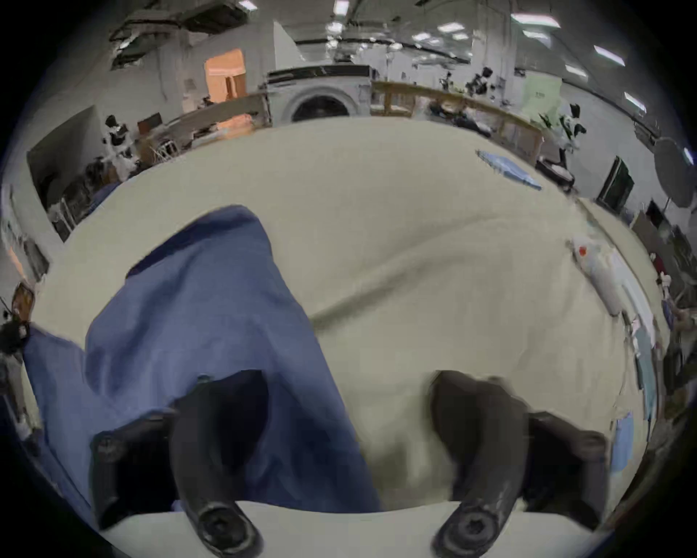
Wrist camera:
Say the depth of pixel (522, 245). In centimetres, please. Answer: 17.1 cm
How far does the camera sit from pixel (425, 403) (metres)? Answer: 0.091 m
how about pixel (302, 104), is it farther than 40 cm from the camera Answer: yes
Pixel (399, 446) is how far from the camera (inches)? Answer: 3.1 in
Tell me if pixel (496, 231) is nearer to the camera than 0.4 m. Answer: yes
